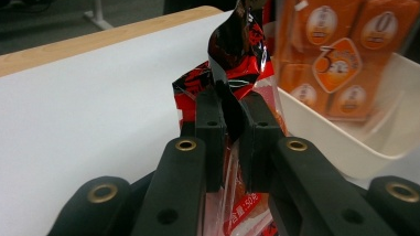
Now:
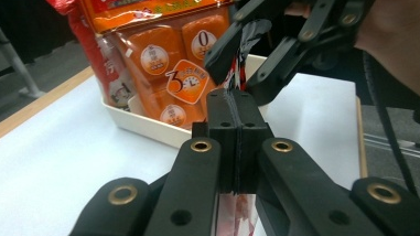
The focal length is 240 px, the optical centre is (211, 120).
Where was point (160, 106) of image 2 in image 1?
[294, 81]
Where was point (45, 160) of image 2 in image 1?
[142, 89]
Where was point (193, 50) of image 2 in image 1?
[363, 31]
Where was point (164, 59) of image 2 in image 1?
[330, 29]
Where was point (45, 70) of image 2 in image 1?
[113, 1]
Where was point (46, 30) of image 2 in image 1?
out of view
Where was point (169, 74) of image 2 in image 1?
[324, 49]
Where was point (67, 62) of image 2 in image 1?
[135, 2]
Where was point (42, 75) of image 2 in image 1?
[109, 5]
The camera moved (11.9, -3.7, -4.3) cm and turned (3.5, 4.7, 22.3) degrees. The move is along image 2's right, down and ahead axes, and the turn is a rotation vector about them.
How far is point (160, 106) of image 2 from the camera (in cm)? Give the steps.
Same point in image 1: (294, 81)
Lens distortion: small
With the camera's turn undone = (294, 81) rotated by (-3.5, -4.7, -22.3) degrees = (255, 72)
Parallax in x = 255 - 160 = 95 px
Pixels from centre = 255 - 211 = 44 px
Depth = (focal length * move right - pixels from centre * move ahead) / parallax = (240 * 11.9 - 44 * (-4.3)) / 95 = (2856 - (-189.2)) / 95 = 3045.2 / 95 = 32.1 cm
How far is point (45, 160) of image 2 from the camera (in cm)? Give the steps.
Same point in image 1: (142, 89)
Lens distortion: small
With the camera's turn undone = (142, 89) rotated by (-3.5, -4.7, -22.3) degrees = (117, 136)
Parallax in x = 117 - 45 = 72 px
Pixels from centre = 117 - 211 = -94 px
Depth = (focal length * move right - pixels from centre * move ahead) / parallax = (240 * 11.9 - (-94) * (-4.3)) / 72 = (2856 - 404.2) / 72 = 2451.8 / 72 = 34.1 cm
